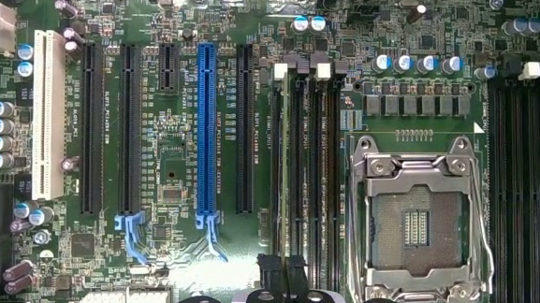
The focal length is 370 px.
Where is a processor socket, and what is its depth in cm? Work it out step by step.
Location: (419, 252)
Edges: (347, 226), (485, 227)
Span in the image = √((485 - 347)² + (227 - 226)²) = 138 px
Actual span ≈ 7.7 cm
Depth = focal length · actual span / span in the image = 370 · 7.7 / 138 = 20.6 cm
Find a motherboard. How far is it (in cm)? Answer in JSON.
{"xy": [193, 125], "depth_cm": 20.2}
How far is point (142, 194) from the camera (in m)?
0.199
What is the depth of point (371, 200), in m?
0.202
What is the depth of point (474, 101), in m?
0.210
